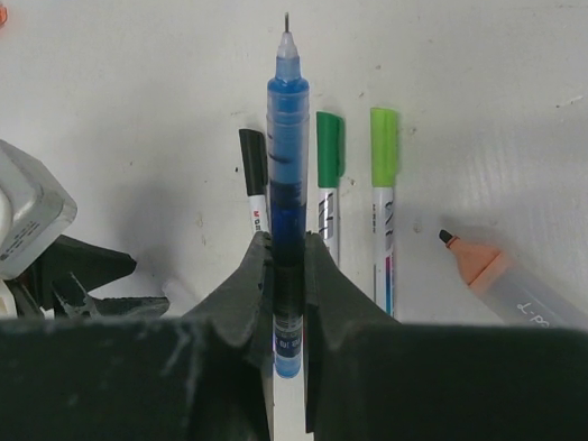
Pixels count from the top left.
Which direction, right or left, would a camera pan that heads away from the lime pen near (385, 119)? left
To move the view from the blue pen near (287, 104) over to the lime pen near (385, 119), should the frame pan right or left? right
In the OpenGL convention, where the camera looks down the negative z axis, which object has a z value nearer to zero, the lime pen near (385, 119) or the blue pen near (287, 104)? the blue pen
